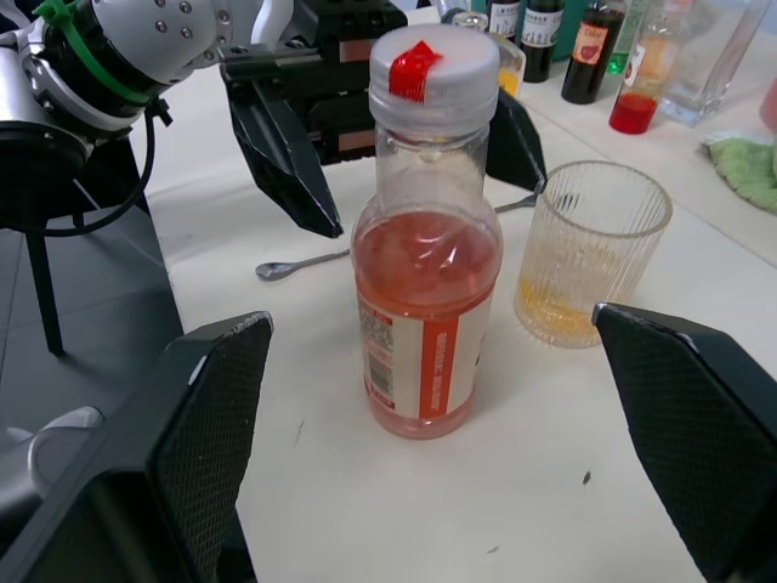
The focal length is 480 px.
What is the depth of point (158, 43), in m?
0.233
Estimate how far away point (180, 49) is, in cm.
23.9
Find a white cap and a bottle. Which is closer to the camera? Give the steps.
White cap: pixel (457, 106), depth: about 13.0 cm
Bottle: pixel (427, 236), depth: about 16.8 cm
Compare the depths: 13.0 < 16.8
Closer to the camera: white cap
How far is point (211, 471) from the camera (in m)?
0.068
